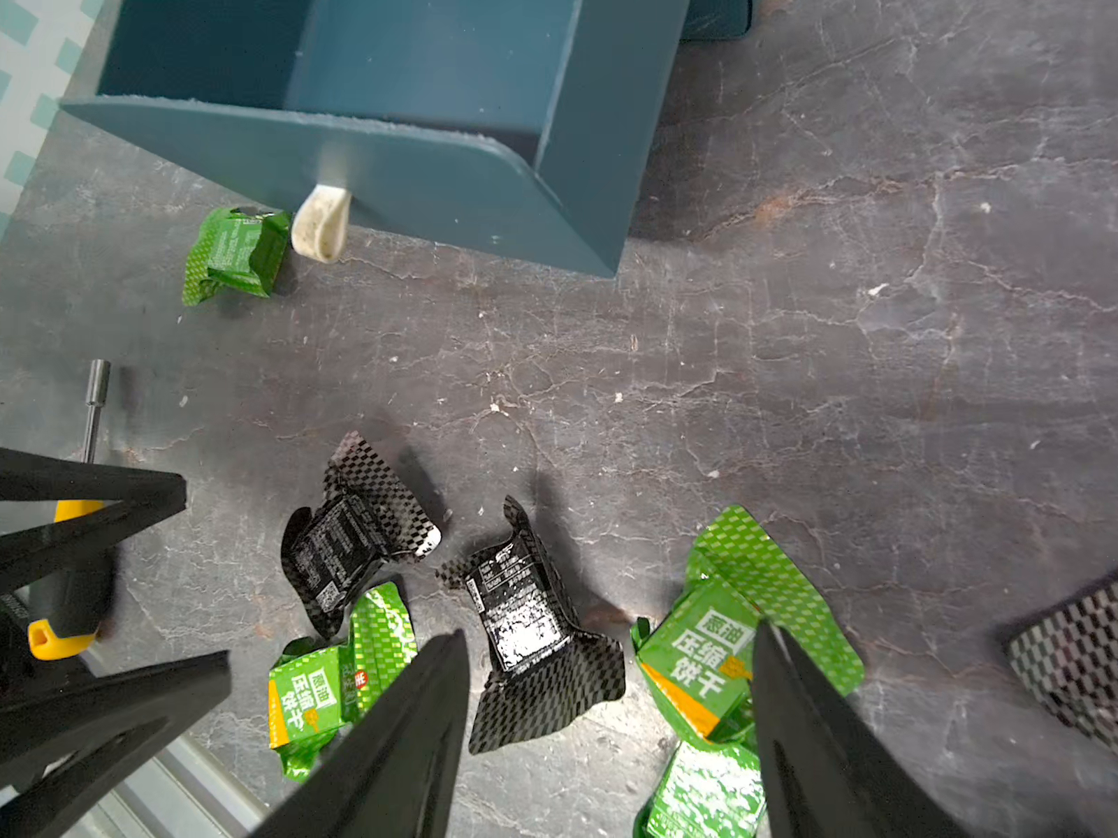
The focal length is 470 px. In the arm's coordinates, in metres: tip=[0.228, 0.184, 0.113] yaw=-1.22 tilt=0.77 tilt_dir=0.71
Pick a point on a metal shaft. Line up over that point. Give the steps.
Metal shaft: pixel (97, 388)
Where the gripper would land: (674, 613)
Gap right in the image ≈ -0.408 m
Gap up in the image ≈ 0.113 m
Image right, in the arm's axes = (cos(yaw), sin(yaw)) = (cos(-1.22), sin(-1.22)) = (0.344, -0.939)
Image up, in the arm's axes = (-sin(yaw), cos(yaw)) = (0.939, 0.344)
Move = gap right * image right + gap up * image up = -0.408 * (0.344, -0.939) + 0.113 * (0.939, 0.344) = (-0.034, 0.422) m
New position = tip + move = (0.228, 0.184) + (-0.034, 0.422) = (0.194, 0.606) m
Distance to move = sqrt((-0.034)^2 + 0.422^2) = 0.423 m
Lined up to begin with (within 0.02 m)? 0.423 >= 0.02, so no
